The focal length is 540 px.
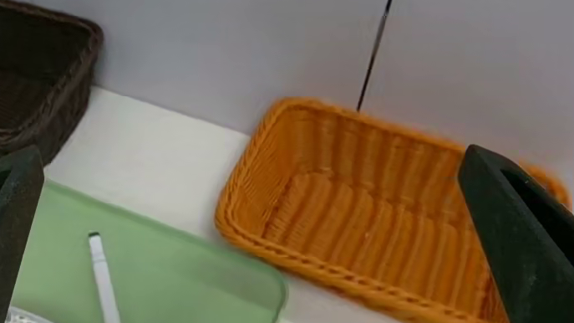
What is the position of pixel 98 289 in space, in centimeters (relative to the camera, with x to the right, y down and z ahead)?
(-18.2, 12.3, 49.8)

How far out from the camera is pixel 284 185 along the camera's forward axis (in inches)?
23.74

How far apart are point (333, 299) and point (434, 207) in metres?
0.150

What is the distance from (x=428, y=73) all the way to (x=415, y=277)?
0.197m

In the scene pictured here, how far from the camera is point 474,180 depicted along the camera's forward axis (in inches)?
4.73

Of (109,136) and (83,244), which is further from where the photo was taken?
(109,136)

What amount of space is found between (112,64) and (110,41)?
3.5cm

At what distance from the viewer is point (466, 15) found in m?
0.477

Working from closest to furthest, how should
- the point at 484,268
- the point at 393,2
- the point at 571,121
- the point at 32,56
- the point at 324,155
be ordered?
the point at 393,2 < the point at 571,121 < the point at 484,268 < the point at 324,155 < the point at 32,56

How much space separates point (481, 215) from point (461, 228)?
1.659 feet

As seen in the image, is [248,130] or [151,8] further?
[248,130]

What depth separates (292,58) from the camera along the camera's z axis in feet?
1.860

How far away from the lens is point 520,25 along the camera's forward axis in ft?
1.544

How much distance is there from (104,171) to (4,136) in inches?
5.19

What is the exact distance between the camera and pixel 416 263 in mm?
564

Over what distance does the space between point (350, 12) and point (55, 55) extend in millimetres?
372

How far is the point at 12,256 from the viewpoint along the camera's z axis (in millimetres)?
95

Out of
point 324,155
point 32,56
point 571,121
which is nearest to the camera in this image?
point 571,121

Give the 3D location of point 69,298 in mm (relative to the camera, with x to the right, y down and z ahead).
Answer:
(-212, 134, 499)

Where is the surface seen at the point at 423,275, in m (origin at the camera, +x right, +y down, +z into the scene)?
(0.131, 0.113, 0.556)

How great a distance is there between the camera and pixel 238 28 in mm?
559

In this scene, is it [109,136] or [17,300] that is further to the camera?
[109,136]

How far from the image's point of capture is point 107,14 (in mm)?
603
